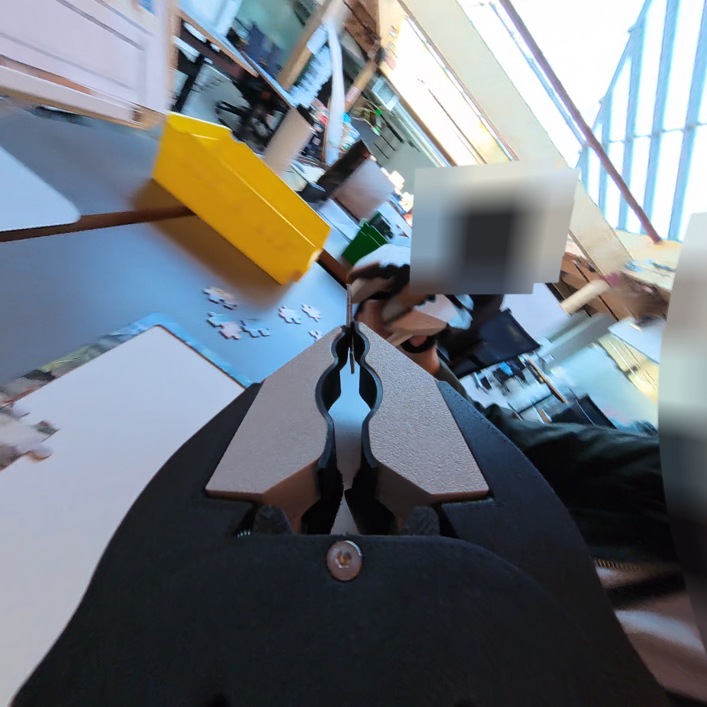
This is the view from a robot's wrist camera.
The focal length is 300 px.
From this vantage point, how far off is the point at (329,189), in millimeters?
1227 mm.
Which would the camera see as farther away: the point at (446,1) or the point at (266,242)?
The point at (446,1).
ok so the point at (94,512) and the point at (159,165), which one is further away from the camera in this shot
The point at (159,165).
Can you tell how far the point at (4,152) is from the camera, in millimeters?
310 mm.
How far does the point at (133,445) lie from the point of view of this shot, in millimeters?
229 mm.
